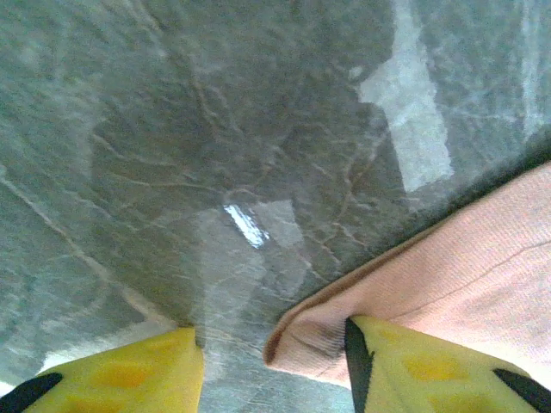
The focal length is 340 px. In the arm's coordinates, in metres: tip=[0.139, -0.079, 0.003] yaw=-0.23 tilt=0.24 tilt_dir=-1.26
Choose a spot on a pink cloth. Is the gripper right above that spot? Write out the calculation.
Pink cloth: at (467, 283)
Going straight down, the gripper lands at: (275, 332)
Error right in the image ≈ 0.046 m
Error up in the image ≈ 0.020 m
Image right, in the arm's axes = (cos(yaw), sin(yaw)) = (cos(-0.23), sin(-0.23)) = (0.974, -0.228)
Image up, in the arm's axes = (-sin(yaw), cos(yaw)) = (0.228, 0.974)
Move = error right × image right + error up × image up = 0.046 × (0.974, -0.228) + 0.020 × (0.228, 0.974) = (0.049, 0.009) m
Target = tip + move = (0.139, -0.079) + (0.049, 0.009) = (0.188, -0.070) m
Distance to move = √(0.049² + 0.009²) = 0.050 m
Lined up (within 0.02 m)? 0.050 ≥ 0.02, so no
